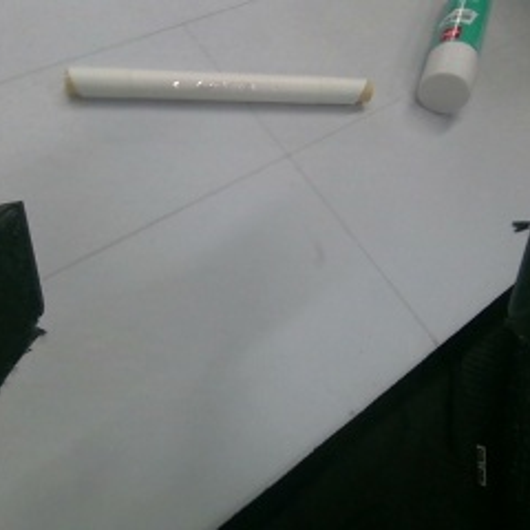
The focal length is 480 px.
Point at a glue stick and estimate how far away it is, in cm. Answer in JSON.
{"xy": [449, 73], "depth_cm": 23.5}
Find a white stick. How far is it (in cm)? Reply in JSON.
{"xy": [118, 82], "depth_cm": 21.4}
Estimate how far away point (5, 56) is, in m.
0.216
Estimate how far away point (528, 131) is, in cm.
26.4
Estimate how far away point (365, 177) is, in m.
0.228
